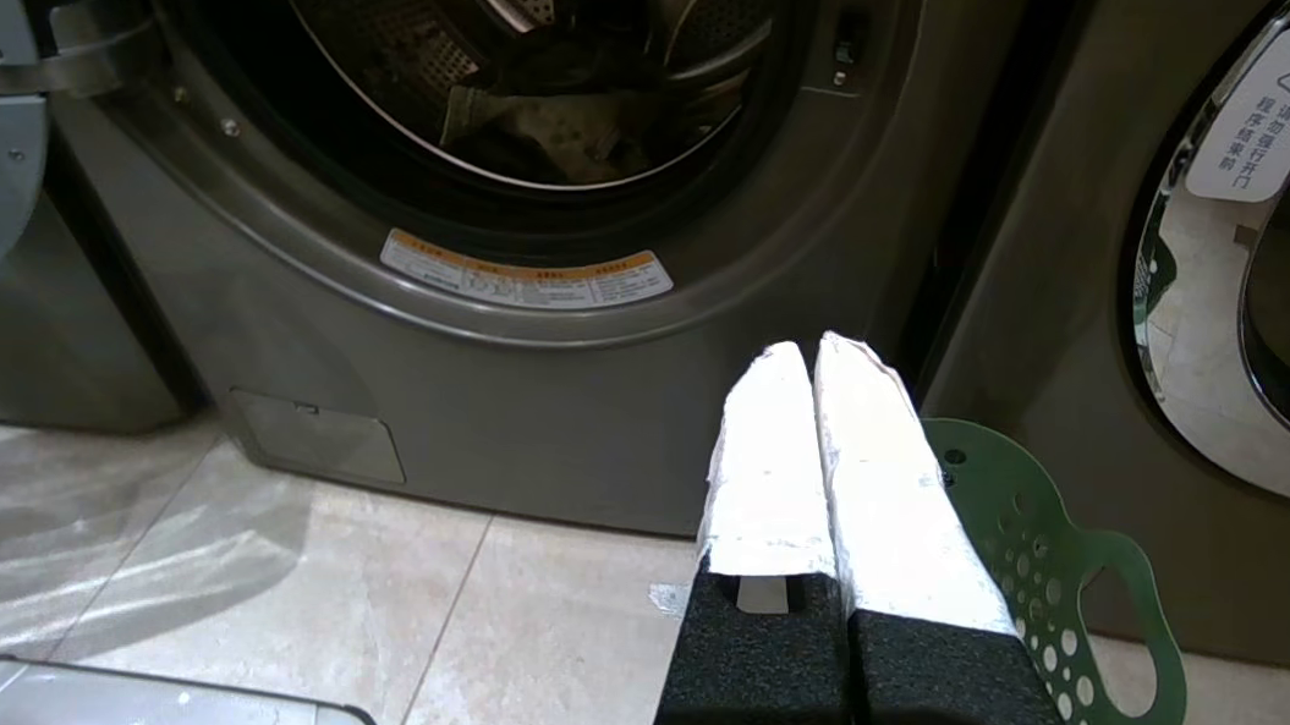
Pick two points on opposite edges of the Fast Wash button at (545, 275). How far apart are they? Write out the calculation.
Physical span: about 24.8 cm
Opposite edges: (381, 261), (671, 286)
Span in pixels = sqrt((671 - 381)^2 + (286 - 261)^2) = 291 px
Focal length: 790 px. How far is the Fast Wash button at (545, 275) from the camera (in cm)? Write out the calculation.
Distance from the camera = focal length * physical span / span in pixels = 790 * 24.8 / 291 = 67.3 cm
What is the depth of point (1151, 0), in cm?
42.8
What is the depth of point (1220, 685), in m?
0.882
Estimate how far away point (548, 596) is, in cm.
84.1
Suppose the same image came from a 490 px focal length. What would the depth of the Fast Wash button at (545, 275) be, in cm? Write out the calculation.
Distance from the camera = focal length * physical span / span in pixels = 490 * 24.8 / 291 = 41.8 cm
